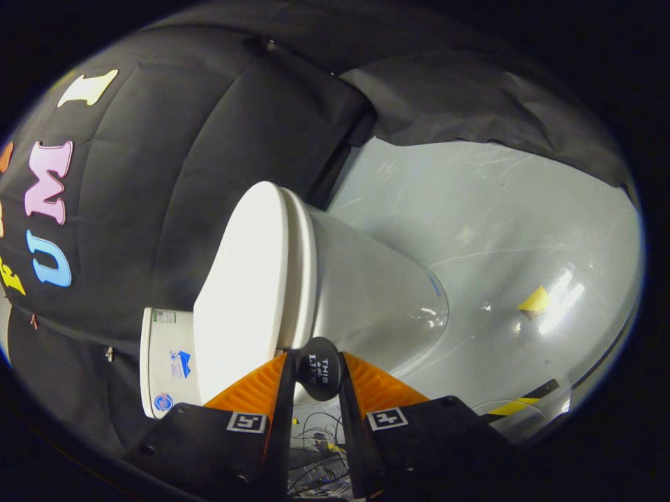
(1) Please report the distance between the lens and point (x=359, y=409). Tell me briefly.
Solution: The camera is 7.2 cm from point (x=359, y=409).
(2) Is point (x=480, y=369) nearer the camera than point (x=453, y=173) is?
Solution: Yep.
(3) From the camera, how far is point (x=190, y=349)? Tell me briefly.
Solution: Approximately 42.9 cm.
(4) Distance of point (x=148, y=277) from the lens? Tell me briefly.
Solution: The camera is 75.7 cm from point (x=148, y=277).
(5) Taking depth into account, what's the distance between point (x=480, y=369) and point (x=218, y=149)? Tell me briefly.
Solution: About 104.1 cm.
